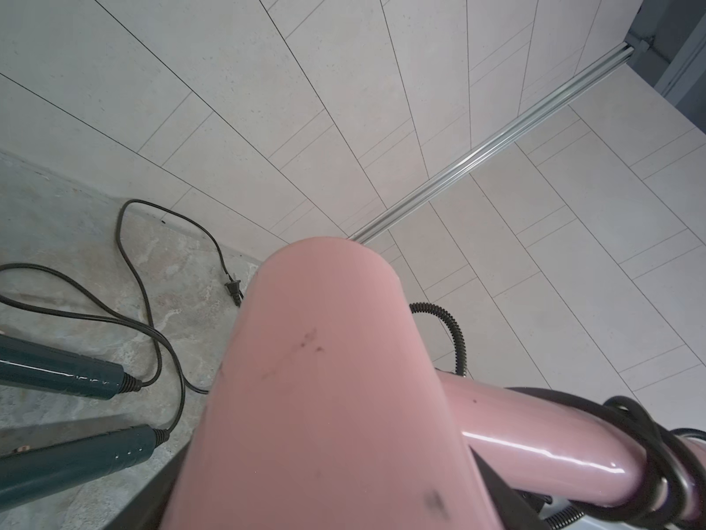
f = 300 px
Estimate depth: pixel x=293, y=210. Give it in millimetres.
676
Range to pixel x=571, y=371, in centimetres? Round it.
70
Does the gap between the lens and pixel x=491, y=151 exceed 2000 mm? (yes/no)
no
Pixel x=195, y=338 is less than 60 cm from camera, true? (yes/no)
yes
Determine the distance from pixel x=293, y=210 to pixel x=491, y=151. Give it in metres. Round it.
0.56
